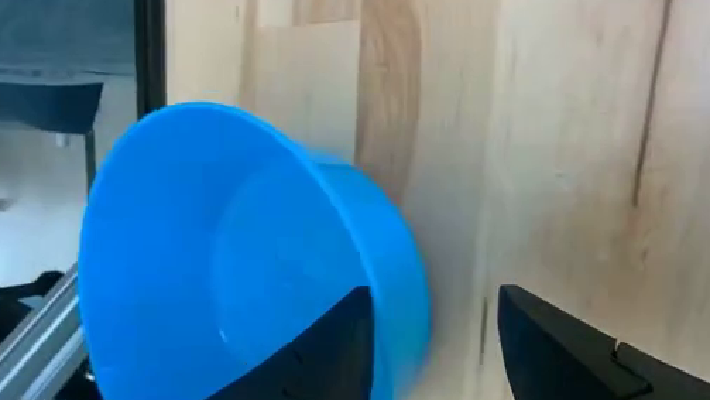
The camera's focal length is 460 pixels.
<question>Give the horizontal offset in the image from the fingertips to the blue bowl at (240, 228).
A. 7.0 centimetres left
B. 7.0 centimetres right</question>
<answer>A</answer>
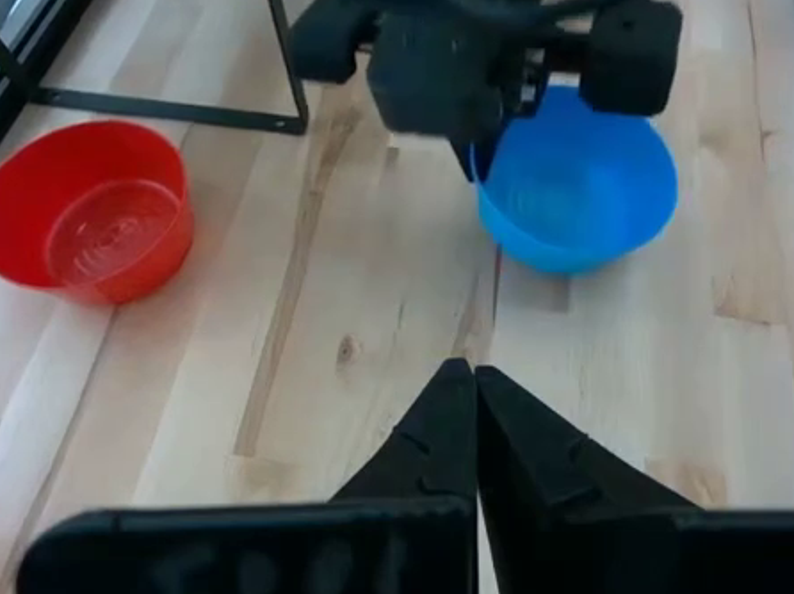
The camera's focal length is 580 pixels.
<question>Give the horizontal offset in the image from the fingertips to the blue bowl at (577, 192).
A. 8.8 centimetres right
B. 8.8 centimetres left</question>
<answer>A</answer>
